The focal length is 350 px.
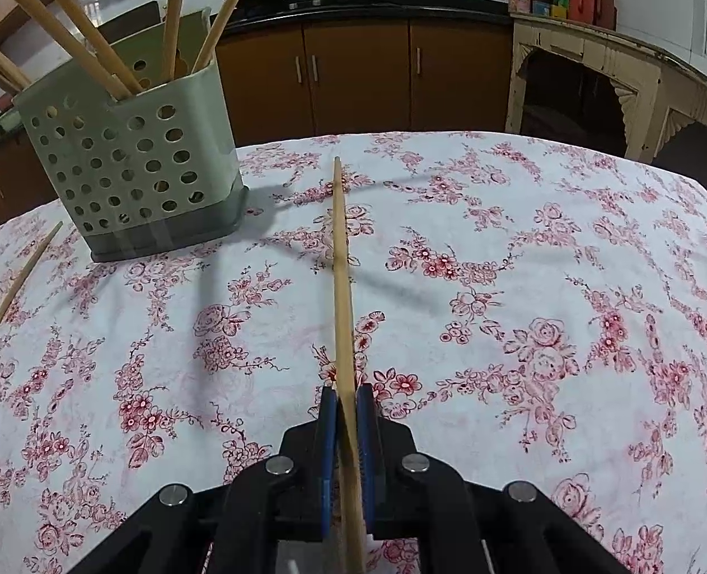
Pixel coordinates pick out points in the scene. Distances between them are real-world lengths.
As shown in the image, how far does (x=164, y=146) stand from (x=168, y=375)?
12.3 centimetres

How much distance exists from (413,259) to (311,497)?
14.3cm

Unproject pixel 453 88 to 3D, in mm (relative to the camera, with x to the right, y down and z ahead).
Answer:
(392, -789, 1163)

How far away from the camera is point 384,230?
206mm

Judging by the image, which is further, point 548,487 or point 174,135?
point 174,135

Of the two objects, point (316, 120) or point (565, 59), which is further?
point (316, 120)

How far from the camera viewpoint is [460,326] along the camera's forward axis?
153 millimetres

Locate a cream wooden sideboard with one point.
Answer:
(628, 88)

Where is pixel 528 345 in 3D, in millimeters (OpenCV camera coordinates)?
(80, 26, 143)

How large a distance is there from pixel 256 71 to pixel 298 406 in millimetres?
1329

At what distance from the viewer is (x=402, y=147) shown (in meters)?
0.29

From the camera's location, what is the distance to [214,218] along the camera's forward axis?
0.20m

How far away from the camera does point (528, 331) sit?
148 mm

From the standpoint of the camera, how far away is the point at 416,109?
123.6 centimetres

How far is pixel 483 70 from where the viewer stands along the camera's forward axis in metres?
1.09

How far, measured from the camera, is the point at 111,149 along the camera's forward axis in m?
0.15

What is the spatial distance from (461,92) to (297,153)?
120.3 centimetres

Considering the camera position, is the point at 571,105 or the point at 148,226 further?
the point at 571,105
